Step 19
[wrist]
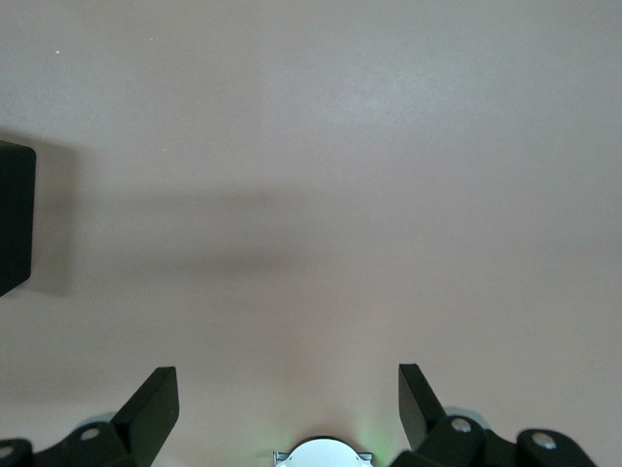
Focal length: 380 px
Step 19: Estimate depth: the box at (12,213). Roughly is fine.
54 centimeters.
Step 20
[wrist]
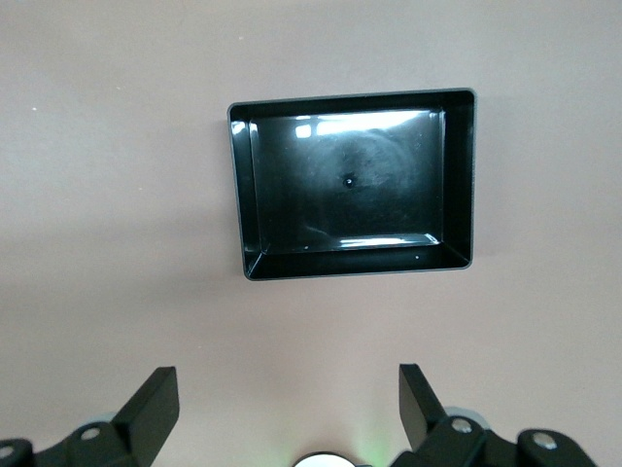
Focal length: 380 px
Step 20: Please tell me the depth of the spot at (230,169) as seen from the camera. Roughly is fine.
60 centimeters.
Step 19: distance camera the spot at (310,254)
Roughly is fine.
61 centimeters.
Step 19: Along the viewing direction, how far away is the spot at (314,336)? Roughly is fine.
64 centimeters.
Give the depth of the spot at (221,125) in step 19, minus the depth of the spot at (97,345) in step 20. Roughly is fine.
-10 centimeters.
